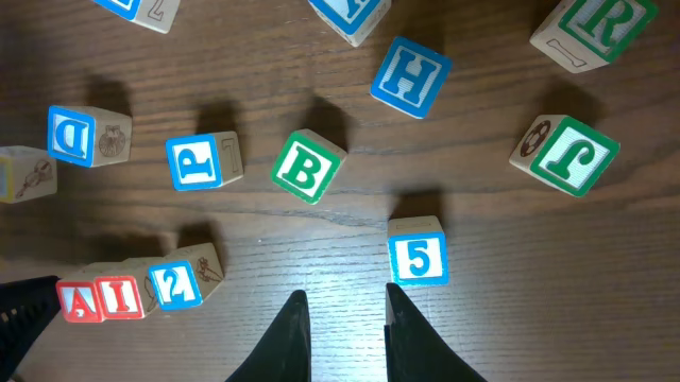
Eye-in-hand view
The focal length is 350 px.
### How far ahead, along the approach direction, is the cube at (414, 70) from the gripper fingers? Reply in plain English.
Ignoring sideways offset, the cube at (414, 70) is ahead of the fingertips along the tool axis by 10.2 cm.

### Does the direction the gripper faces take it within 4 cm of the block at (310, 160)? (yes/no)
yes

### By how much, and which way, is the cube at (414, 70) off to the side of the gripper? Reply in plain English.
The lateral move that lines the hand up with the cube at (414, 70) is 3.7 cm to the right.

### How far does the hand have to reach forward to get level with the block at (310, 160)? Reply in plain English.
The block at (310, 160) lies ahead of the gripper tips, along the gripper axis, by 9.9 cm.

### If I want the jaws centered on the cube at (414, 70) vertically in the wrist view, how far up or down do I go? Reply in plain English.
In the gripper's frame, the cube at (414, 70) sits relative to its pointing line, up or down, at 5.5 cm up.

